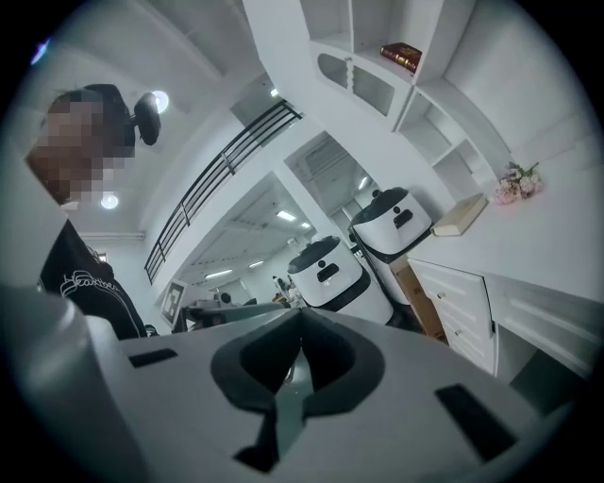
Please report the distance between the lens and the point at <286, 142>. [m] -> 1.904 m
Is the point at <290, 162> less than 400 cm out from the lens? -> Yep
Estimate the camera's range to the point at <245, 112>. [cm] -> 269.0 cm
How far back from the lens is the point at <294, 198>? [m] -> 1.898 m
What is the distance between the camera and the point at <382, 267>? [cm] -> 101.3 cm
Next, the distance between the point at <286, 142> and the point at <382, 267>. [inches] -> 82.0 in
